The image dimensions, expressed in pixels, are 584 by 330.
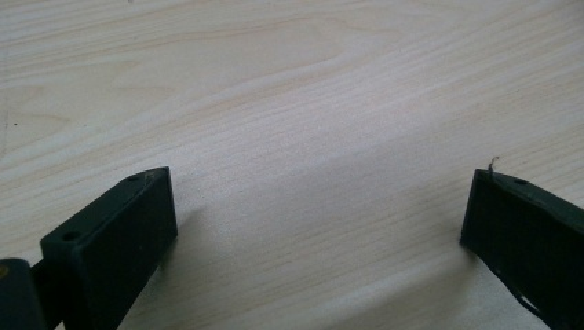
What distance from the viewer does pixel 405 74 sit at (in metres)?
0.126

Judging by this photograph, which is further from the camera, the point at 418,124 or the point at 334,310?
the point at 418,124

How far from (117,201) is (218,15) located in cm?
11.3

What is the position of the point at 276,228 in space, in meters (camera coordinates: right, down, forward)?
(-0.005, 0.021, 0.099)

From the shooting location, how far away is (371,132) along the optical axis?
0.375ft

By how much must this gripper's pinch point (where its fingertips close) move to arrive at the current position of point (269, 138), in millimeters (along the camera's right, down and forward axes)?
(-18, -18, 0)

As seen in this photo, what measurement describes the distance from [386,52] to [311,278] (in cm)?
10.1

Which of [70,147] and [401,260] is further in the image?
[70,147]

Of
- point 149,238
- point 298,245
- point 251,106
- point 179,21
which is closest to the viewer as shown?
point 149,238

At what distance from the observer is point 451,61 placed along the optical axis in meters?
0.130

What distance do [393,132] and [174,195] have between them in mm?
84

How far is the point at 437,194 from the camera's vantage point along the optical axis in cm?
10.2

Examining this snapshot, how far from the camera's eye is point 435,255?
0.307ft

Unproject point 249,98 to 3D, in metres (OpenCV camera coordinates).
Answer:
(-0.017, -0.027, 0.122)

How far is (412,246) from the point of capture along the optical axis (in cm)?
9.5

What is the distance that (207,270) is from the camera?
93 mm

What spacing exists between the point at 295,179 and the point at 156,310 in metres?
0.059

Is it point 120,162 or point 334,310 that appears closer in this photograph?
point 334,310

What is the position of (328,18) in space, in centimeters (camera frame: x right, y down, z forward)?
(1.7, -7.1, 14.3)

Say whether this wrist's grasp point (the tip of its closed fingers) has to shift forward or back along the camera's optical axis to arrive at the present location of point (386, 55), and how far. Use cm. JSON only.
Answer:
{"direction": "forward", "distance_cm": 1.8}

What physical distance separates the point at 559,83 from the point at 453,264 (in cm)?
9.5

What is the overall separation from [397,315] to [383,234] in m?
0.024

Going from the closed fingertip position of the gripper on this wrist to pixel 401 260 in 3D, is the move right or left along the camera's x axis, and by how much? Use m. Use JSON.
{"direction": "right", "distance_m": 0.025}

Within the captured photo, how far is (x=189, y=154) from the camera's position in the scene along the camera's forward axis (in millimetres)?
112

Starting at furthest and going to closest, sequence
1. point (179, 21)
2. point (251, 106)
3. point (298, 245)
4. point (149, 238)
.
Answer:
point (179, 21) > point (251, 106) > point (298, 245) > point (149, 238)

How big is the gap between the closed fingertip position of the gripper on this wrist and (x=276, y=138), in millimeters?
24

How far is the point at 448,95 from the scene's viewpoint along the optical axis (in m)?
0.121
